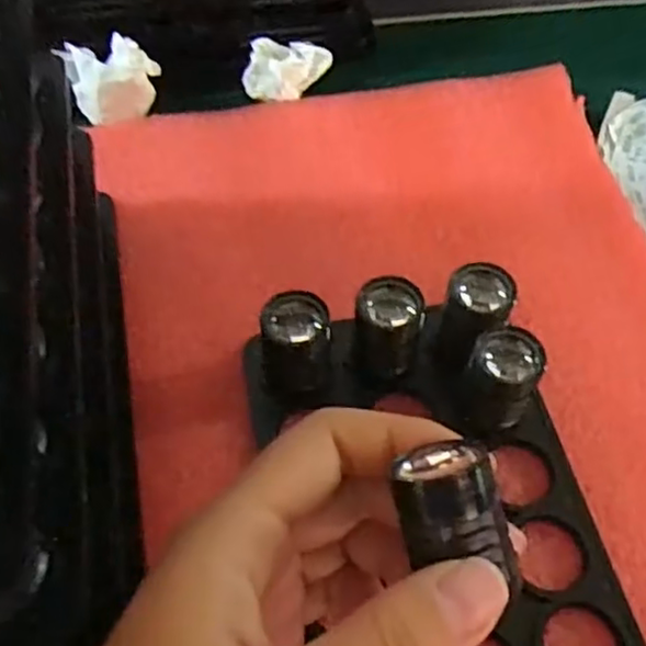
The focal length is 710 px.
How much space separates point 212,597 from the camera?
14.7cm

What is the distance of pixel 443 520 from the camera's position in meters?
0.16

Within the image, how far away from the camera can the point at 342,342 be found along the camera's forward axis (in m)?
0.24

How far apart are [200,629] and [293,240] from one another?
0.573ft

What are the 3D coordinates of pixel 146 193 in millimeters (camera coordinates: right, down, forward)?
(-76, -56, 305)

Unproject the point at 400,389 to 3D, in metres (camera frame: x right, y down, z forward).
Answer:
(0.027, 0.023, 0.244)

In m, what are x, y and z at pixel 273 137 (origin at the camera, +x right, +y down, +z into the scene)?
(-0.023, -0.085, 0.323)

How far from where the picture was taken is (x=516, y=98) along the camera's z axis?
333mm

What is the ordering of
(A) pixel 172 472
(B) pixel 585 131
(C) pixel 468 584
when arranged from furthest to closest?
(B) pixel 585 131 → (A) pixel 172 472 → (C) pixel 468 584

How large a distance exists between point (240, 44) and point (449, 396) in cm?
20.8

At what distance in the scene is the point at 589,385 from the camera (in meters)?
0.26

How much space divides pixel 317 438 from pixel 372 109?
0.21 meters

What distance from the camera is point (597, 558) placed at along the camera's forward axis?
0.712 feet

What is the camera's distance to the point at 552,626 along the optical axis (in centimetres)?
20.7

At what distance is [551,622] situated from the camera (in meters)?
0.21

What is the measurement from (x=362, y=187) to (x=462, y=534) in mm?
185

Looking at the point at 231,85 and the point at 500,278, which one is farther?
the point at 231,85

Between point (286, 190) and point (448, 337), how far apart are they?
0.10 meters

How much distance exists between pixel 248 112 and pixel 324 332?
5.80 inches

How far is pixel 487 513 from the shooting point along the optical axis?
156 mm

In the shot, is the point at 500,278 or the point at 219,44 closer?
the point at 500,278

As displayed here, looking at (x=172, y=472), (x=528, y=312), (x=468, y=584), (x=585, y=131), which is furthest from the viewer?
(x=585, y=131)

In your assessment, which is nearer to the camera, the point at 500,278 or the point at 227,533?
the point at 227,533
